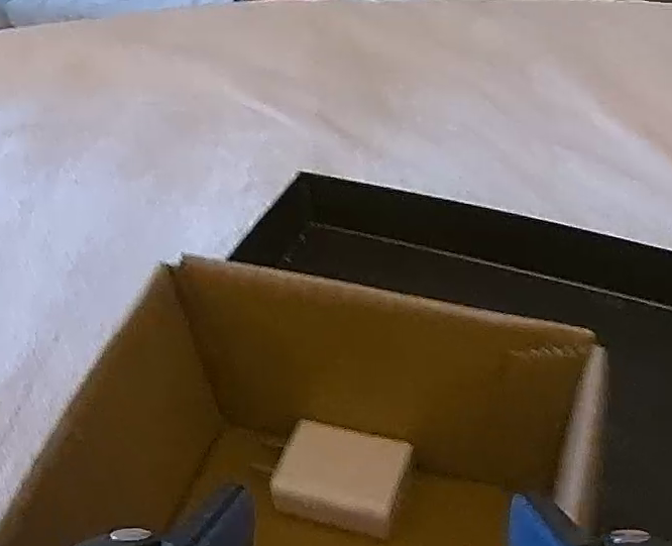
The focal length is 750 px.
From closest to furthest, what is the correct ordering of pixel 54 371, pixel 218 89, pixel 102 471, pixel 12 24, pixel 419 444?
pixel 102 471 → pixel 419 444 → pixel 54 371 → pixel 218 89 → pixel 12 24

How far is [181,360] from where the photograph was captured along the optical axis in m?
0.27

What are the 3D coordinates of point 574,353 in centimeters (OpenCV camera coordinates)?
(7.4, 2.5, 22.4)

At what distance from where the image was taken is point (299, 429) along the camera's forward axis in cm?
29.0

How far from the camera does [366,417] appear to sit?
280 mm

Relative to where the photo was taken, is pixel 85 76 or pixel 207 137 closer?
pixel 207 137

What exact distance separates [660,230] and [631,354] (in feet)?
0.31

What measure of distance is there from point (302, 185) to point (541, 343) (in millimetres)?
204

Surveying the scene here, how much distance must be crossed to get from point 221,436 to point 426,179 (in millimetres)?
208

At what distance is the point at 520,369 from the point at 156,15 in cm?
53.2

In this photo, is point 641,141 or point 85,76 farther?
point 85,76

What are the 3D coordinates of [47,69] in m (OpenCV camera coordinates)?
(-0.249, -0.177, 0.600)

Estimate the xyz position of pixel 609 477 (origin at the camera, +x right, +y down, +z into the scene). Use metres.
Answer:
(0.114, 0.085, 0.290)

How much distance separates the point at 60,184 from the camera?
479 mm

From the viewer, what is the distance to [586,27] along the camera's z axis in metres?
0.55

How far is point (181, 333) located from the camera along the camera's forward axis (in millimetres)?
272

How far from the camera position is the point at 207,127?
0.51 m

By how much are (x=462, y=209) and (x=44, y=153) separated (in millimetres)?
309

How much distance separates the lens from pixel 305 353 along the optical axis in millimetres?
269

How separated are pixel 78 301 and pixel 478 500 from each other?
0.795 feet

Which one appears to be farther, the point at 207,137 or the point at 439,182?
the point at 207,137

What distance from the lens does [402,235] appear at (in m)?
0.40

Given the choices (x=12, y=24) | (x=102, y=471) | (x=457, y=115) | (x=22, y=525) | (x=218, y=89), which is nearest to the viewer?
(x=22, y=525)
